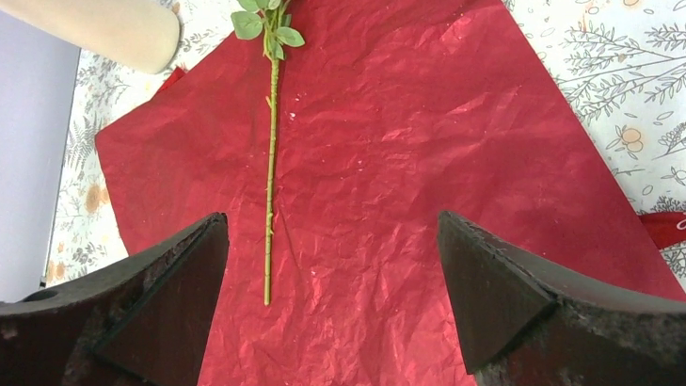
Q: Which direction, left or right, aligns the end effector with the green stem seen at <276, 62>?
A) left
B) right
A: A)
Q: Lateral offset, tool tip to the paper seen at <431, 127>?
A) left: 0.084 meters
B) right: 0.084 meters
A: B)
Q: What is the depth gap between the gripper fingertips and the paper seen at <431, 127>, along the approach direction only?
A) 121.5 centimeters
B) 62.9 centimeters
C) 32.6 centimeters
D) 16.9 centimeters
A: D)
